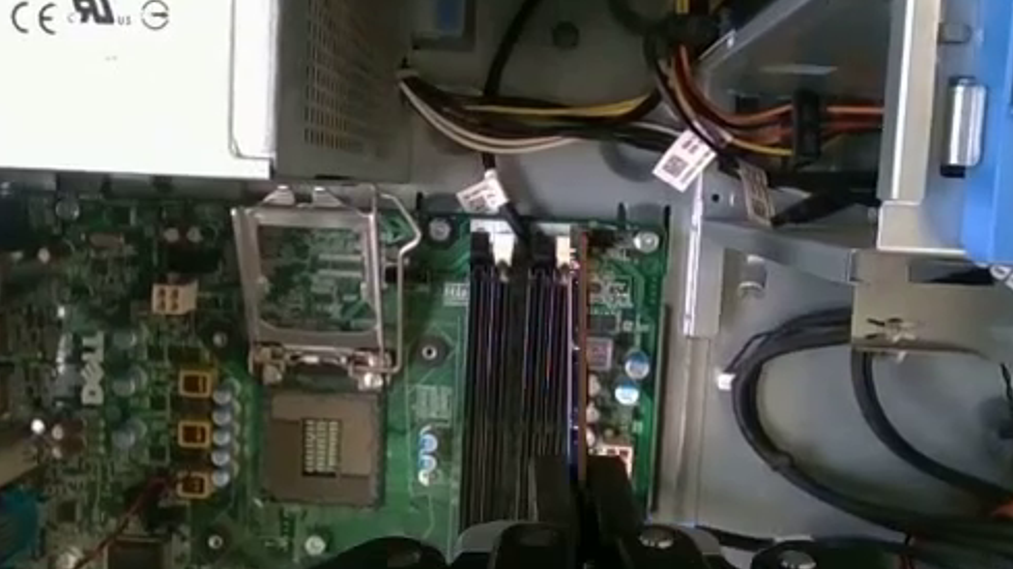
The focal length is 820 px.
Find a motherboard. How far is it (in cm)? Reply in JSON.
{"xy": [264, 387], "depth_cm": 29.0}
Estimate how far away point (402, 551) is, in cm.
11.0
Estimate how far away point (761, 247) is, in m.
0.21
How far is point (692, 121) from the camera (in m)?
0.24
